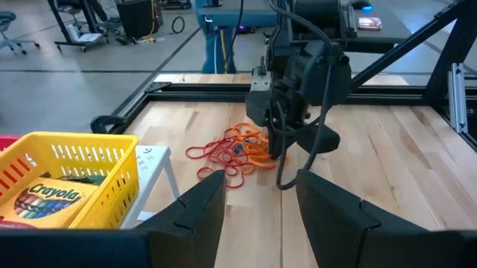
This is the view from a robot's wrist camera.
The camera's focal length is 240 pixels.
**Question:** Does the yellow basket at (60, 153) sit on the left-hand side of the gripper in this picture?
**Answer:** Yes.

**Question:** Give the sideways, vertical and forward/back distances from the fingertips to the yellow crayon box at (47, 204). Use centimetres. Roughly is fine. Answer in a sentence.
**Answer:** I can touch the yellow crayon box at (47, 204) with my fingertips by moving 16 centimetres to the left, 6 centimetres down and 6 centimetres forward.

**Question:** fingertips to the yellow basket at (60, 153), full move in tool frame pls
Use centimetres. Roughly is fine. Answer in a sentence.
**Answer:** The hand-frame displacement from the fingertips to the yellow basket at (60, 153) is 18 centimetres to the left, 4 centimetres down and 11 centimetres forward.

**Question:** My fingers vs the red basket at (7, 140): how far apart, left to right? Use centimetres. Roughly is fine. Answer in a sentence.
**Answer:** Measured sideways from the fingers, the position of the red basket at (7, 140) is 23 centimetres to the left.

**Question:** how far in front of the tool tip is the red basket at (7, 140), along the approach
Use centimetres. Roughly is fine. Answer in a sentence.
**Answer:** Looking down the gripper's axis, the fingertips are behind the red basket at (7, 140) by 11 centimetres.

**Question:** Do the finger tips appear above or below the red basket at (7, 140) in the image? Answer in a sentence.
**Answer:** In the image, the finger tips are below the red basket at (7, 140).

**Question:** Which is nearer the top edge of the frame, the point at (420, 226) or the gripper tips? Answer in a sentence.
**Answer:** The gripper tips are closer to the top edge than the point at (420, 226).

